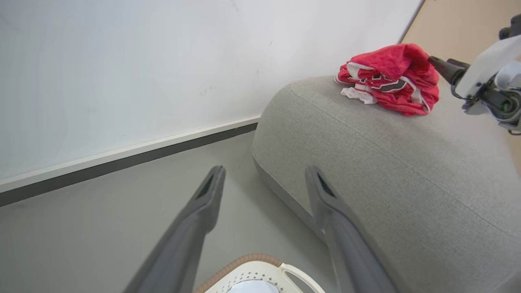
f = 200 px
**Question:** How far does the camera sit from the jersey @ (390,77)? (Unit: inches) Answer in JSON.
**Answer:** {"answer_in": 14.1}

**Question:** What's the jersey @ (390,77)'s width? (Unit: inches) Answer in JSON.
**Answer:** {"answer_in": 4.6}

